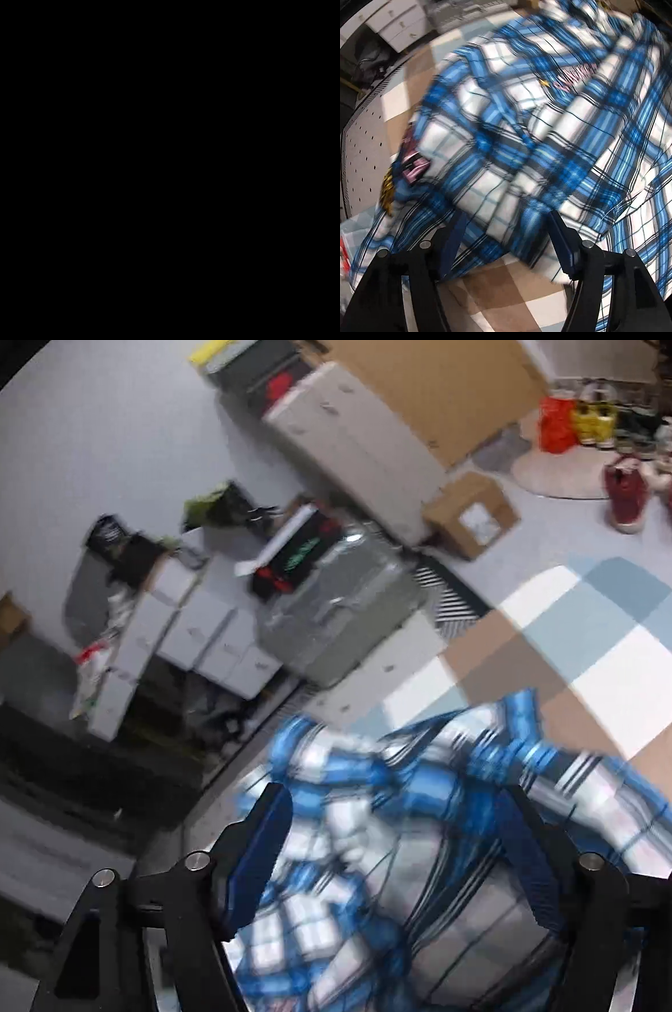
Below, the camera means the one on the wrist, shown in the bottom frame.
> How far is the cardboard box at (470, 515) from me, looking through this camera in meters? Return JSON.
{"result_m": 0.86}
> Which is further into the scene, the silver suitcase at (338, 617) or the table cover at (641, 698)? Return JSON.
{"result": "silver suitcase"}
> With the spot at pixel (216, 658) as zero, what's the depth of the spot at pixel (116, 776) in meters? Return JSON.
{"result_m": 0.21}
